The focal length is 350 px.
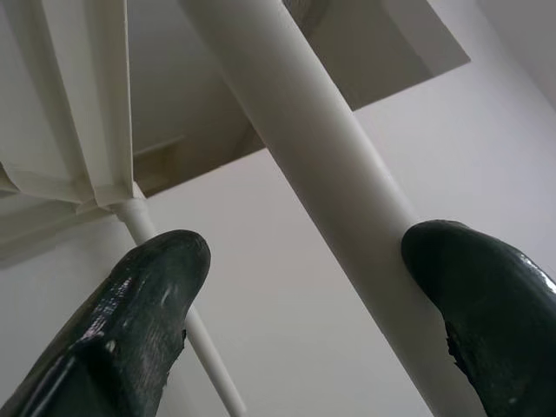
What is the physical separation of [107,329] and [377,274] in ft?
0.22

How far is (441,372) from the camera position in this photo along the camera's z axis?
0.09 m

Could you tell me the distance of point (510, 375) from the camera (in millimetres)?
61

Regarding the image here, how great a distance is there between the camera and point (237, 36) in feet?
0.31

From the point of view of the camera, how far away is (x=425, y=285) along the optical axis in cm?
8.6

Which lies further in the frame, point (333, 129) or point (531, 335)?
point (333, 129)

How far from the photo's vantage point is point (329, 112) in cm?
9.6

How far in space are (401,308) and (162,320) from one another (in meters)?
0.06

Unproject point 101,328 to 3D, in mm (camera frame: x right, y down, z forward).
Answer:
(-28, 20, 56)

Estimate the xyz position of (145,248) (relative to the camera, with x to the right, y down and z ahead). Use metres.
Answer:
(-0.030, 0.010, 0.080)

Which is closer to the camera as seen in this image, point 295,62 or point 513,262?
point 513,262

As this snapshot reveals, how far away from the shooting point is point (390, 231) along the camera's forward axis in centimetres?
9.5

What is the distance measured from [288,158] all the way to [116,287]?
0.06m

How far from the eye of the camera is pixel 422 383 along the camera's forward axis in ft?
0.30

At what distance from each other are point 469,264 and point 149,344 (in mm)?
66

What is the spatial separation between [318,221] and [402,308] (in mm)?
32

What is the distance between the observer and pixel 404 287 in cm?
9.3

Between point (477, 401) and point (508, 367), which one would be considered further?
point (477, 401)

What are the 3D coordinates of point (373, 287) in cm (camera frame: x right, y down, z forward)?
(2.6, 2.3, 9.7)

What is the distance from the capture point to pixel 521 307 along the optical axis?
0.06 metres
